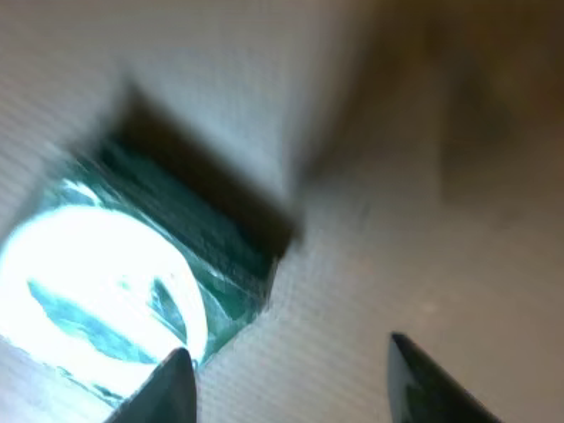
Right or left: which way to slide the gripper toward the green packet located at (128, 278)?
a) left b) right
a)
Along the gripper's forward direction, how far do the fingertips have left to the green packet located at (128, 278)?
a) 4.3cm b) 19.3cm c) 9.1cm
a)
